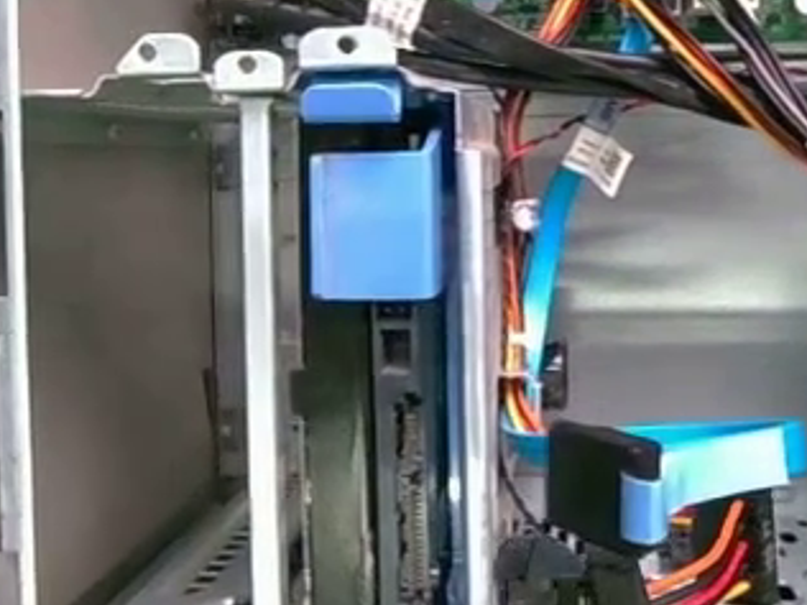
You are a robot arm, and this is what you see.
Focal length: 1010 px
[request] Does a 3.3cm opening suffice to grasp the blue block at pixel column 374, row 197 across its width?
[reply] Yes
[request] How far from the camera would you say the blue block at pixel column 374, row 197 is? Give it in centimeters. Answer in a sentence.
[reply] From where the picture was taken, the blue block at pixel column 374, row 197 is about 17.9cm away.
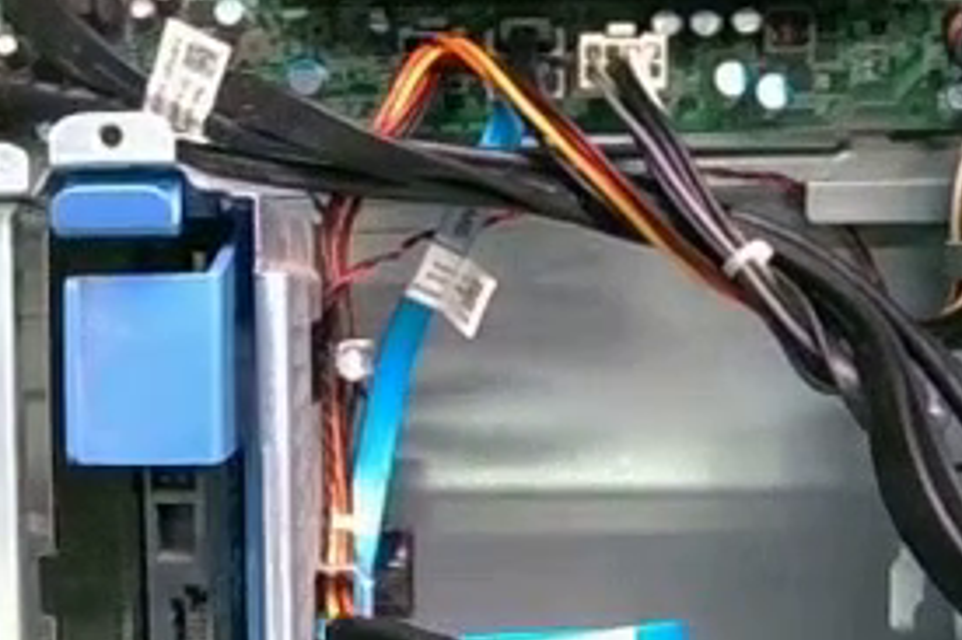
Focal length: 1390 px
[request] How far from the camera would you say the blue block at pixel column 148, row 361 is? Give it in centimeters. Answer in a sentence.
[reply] From where the picture was taken, the blue block at pixel column 148, row 361 is about 18.9cm away.
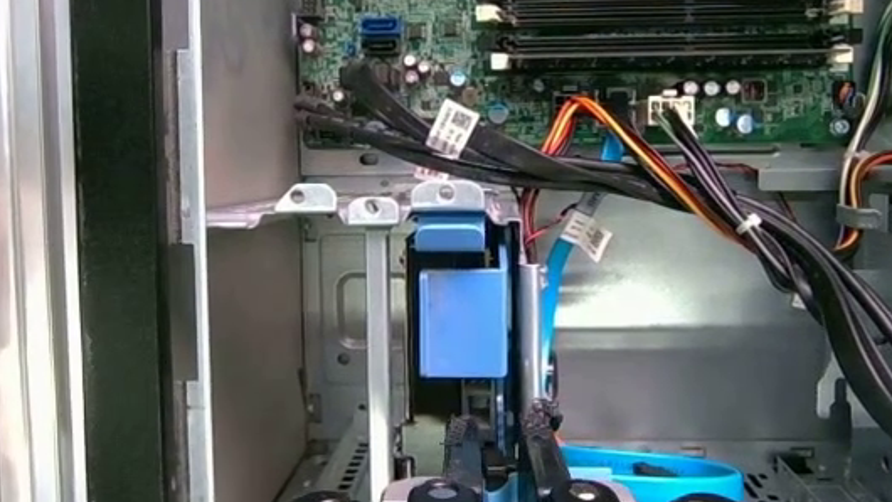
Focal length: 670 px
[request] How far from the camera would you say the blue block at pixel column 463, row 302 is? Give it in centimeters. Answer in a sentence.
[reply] From where the picture was taken, the blue block at pixel column 463, row 302 is about 15.9cm away.
